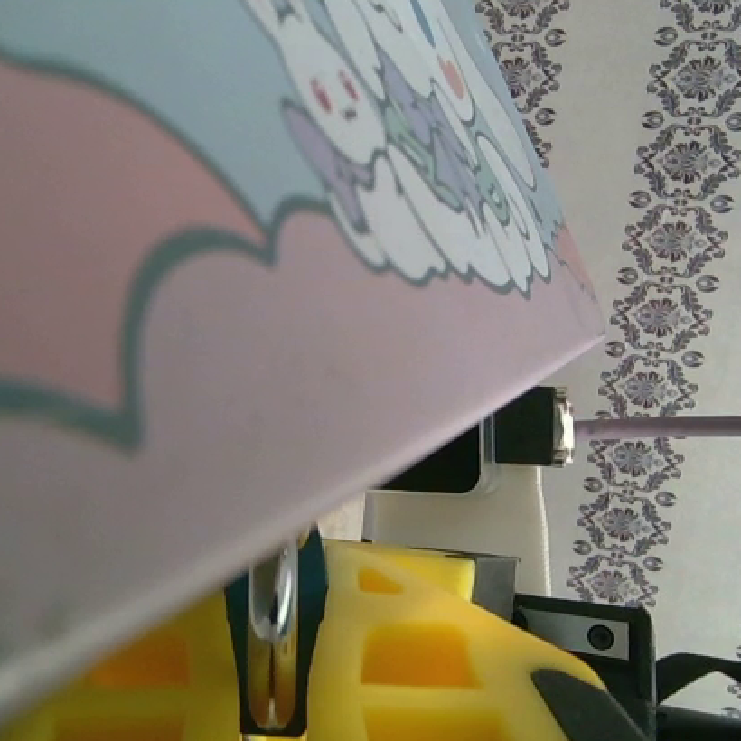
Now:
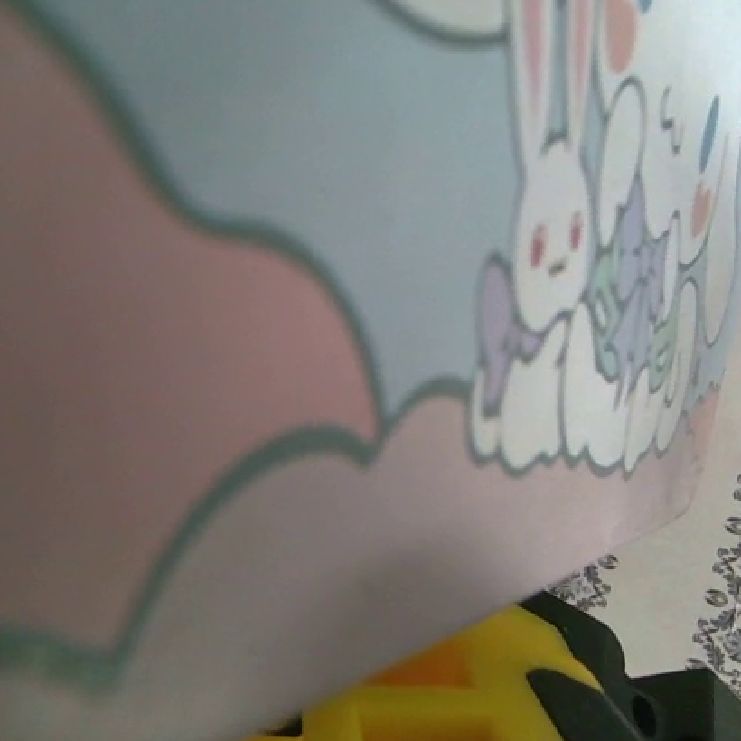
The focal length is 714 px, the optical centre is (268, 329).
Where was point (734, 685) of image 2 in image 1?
[627, 487]
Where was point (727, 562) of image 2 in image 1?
[611, 382]
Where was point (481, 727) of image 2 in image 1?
on the gripper
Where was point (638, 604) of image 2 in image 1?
hidden
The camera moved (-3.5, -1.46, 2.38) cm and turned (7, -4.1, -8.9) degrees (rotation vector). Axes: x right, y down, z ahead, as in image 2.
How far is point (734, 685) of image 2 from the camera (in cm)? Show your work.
In image 1: (627, 487)
Lens distortion: too large to triangulate
Estimated depth: about 53.2 cm
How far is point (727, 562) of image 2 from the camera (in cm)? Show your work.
In image 1: (611, 382)
Lens distortion: too large to triangulate
Estimated depth: about 52.9 cm
